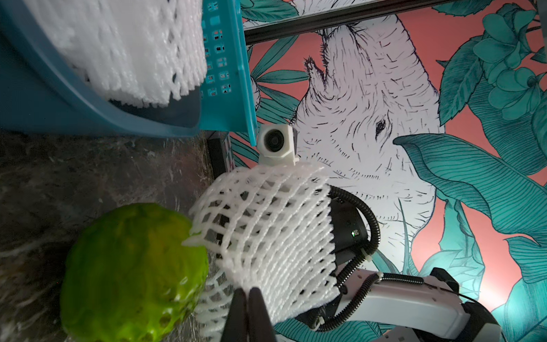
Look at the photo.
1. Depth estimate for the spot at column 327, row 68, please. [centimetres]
72.4 cm or so.
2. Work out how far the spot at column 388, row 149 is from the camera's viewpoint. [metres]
0.735 m or so.
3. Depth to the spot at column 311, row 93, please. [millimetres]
About 724 mm.
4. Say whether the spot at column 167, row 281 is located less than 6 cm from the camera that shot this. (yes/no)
No
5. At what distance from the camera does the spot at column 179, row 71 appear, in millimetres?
I'd estimate 115 mm.
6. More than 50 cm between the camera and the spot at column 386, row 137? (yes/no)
Yes
